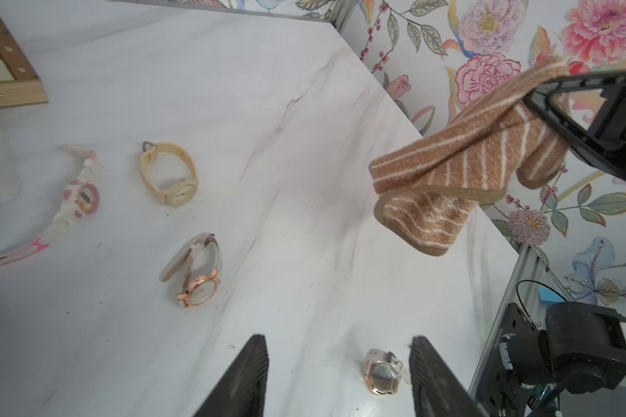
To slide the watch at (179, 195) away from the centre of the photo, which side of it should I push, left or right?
right

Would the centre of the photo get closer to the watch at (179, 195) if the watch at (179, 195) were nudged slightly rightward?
yes

